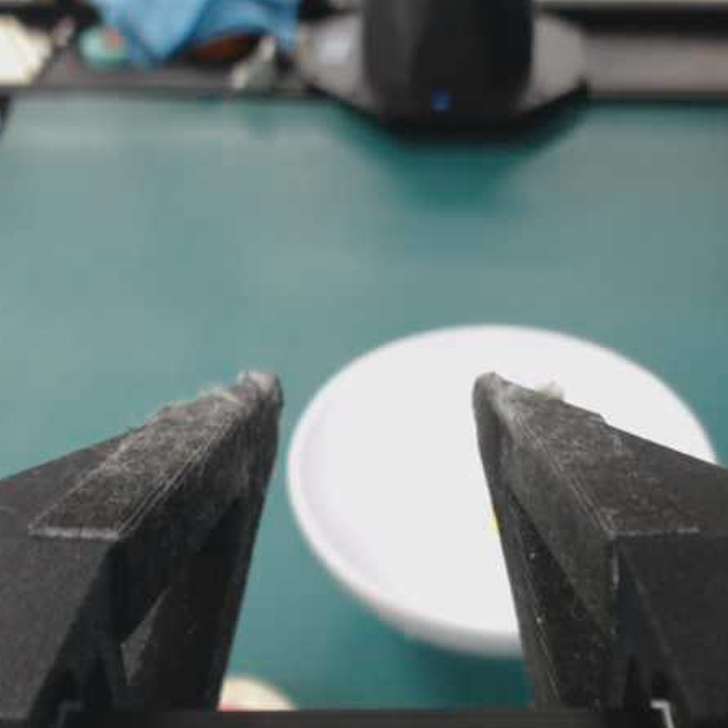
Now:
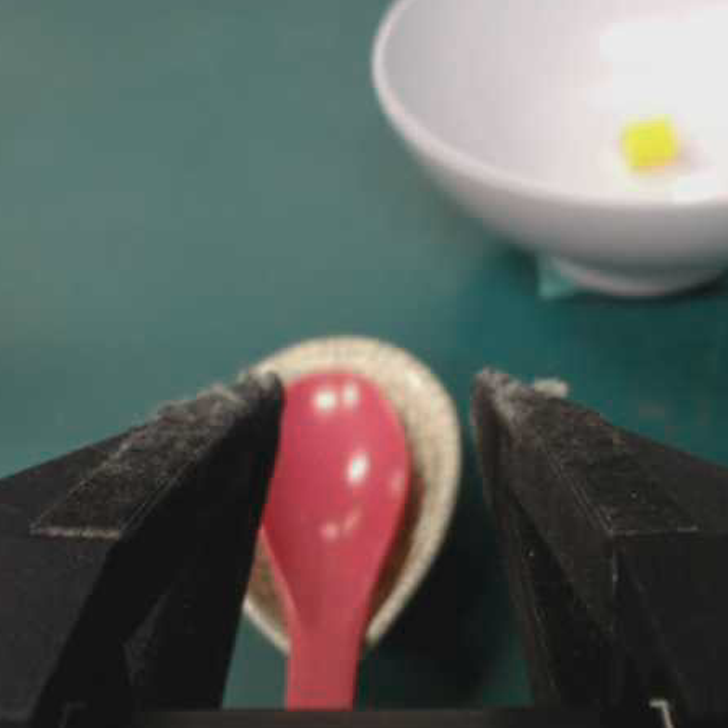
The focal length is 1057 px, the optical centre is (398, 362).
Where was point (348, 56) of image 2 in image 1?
[286, 376]
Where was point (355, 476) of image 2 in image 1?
out of view
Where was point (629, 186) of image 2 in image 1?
[486, 546]
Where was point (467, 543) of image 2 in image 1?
out of view
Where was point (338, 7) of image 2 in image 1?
[285, 324]
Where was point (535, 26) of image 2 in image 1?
[428, 404]
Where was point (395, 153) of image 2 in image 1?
hidden
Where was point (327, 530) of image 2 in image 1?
out of view
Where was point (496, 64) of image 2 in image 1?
[393, 434]
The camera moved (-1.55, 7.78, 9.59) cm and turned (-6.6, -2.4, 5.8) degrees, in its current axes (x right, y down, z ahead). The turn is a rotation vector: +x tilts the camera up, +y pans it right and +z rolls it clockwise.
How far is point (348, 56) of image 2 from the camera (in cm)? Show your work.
Match in image 1: (286, 376)
Lens distortion: small
With the camera's turn undone = (286, 376) rotated by (6.6, 2.4, -5.8) degrees = (326, 263)
Disparity in y = 263 - 56 = 207 px
Pixels from centre = 263 - 362 = -99 px
Depth = (focal length · move down - pixels from centre · move ahead) / disparity = (1057 · 7.78 - (-99) · 9.59) / 207 = (8223.46 - (-949.41)) / 207 = 9172.87 / 207 = 44.3 cm
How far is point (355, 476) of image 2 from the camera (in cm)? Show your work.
Match in image 1: out of view, so can't triangulate
Depth ≈ 24.8 cm
